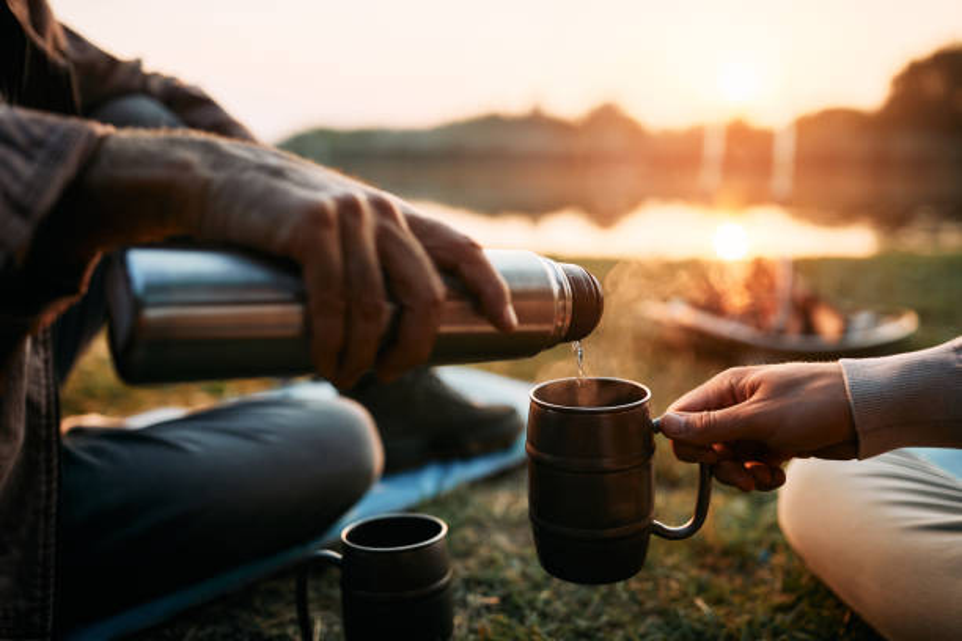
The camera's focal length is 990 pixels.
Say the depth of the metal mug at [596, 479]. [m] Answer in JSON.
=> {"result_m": 0.515}
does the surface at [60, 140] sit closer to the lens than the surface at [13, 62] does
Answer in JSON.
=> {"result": true}
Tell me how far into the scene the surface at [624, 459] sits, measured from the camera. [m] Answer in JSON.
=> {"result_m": 0.516}
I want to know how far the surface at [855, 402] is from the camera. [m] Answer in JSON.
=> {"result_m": 0.563}
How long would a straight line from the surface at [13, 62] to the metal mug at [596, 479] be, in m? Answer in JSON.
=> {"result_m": 0.460}
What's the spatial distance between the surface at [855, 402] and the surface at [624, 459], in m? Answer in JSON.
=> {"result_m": 0.148}
